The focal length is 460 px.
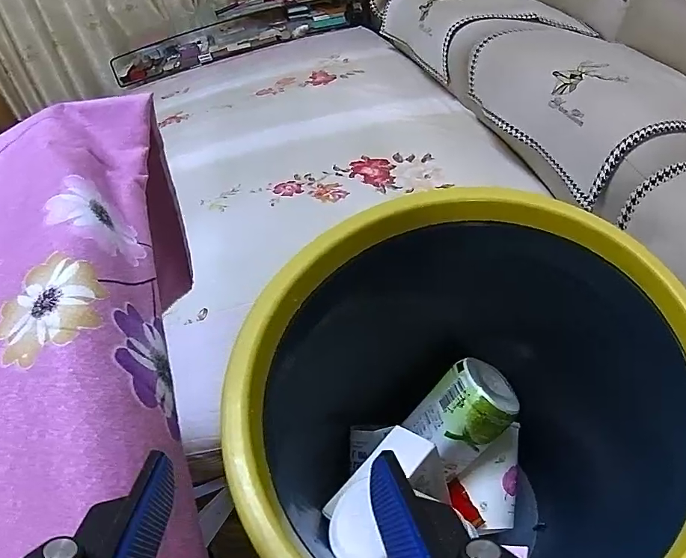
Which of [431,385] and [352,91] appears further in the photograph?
[352,91]

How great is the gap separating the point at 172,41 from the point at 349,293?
241.7 centimetres

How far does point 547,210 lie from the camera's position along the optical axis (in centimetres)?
23.1

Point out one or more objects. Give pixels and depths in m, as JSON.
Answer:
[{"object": "bin", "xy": [244, 383], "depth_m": 0.181}, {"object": "can", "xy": [468, 413], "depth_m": 0.281}]

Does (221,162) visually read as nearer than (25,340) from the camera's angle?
No

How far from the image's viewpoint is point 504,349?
0.299 meters

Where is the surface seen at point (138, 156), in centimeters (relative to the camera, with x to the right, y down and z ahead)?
(-14.9, -9.7, 31.5)

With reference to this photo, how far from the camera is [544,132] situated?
86.5cm

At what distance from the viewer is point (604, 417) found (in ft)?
0.789

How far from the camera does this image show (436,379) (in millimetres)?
323

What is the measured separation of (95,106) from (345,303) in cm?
26.0

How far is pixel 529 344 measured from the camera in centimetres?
28.5

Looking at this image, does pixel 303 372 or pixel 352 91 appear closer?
pixel 303 372

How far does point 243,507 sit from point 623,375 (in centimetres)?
21.3

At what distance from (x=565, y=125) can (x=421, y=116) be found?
55.4cm

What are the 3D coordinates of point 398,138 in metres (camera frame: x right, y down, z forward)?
(0.157, -0.381, 1.209)

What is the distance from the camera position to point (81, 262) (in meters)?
0.188

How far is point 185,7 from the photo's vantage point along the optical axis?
7.133 feet
